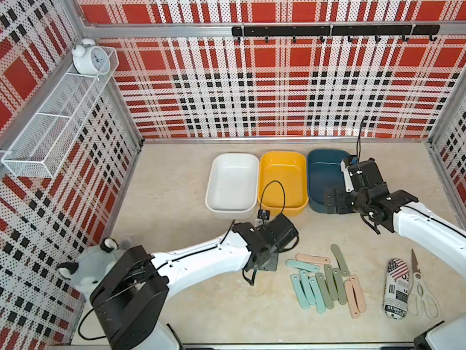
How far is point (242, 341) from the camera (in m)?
0.788
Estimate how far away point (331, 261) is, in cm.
91.7
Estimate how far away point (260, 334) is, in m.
0.802
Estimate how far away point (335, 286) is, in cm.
86.5
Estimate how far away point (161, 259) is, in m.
0.483
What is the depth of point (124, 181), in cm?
118.2
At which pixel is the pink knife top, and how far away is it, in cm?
(308, 258), 92.6 cm
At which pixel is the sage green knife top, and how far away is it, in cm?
(334, 248), 95.3 cm
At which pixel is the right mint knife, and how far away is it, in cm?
(321, 307), 83.5 cm
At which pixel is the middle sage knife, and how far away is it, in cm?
(329, 279), 88.1 cm
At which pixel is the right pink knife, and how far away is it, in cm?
(356, 301), 84.0 cm
